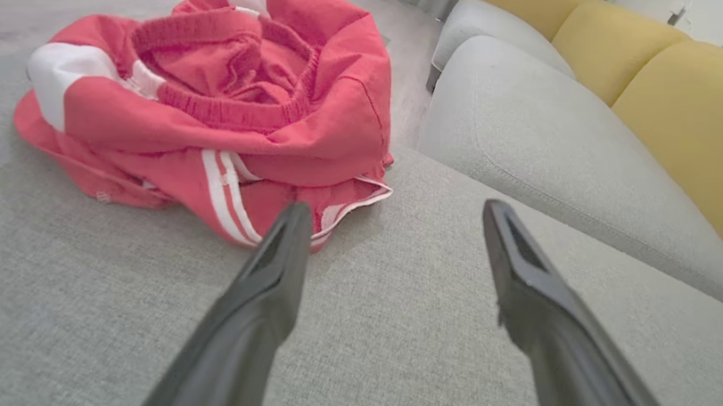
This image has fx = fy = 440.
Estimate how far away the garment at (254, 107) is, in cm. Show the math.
Physical span ≈ 21.5 cm
Edge pixels: (21, 101), (389, 111)
Span in the image = √((389 - 21)² + (111 - 101)²) = 368 px
Depth = focal length × physical span / span in the image = 440 × 21.5 / 368 = 25.7 cm
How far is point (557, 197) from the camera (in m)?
0.64
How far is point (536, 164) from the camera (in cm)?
66.7
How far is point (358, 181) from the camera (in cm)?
30.8
